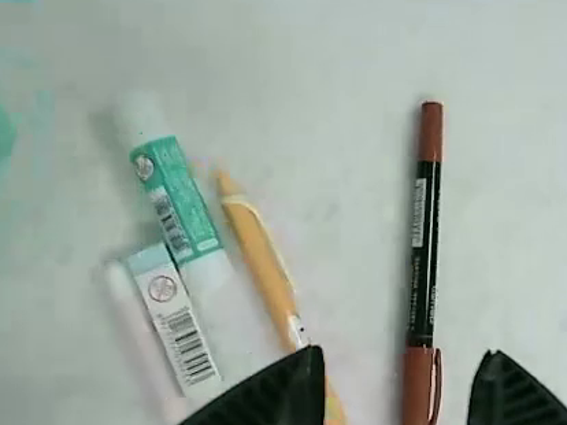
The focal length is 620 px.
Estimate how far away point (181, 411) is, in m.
0.26
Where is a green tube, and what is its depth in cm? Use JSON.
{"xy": [174, 206], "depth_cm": 25.1}
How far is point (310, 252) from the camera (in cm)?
26.6
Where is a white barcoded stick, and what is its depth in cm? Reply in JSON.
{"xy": [163, 326], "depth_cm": 25.6}
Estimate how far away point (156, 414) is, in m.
0.26
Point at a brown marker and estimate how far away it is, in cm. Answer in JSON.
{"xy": [422, 272], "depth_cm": 26.6}
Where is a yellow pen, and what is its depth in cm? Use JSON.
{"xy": [288, 332], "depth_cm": 25.9}
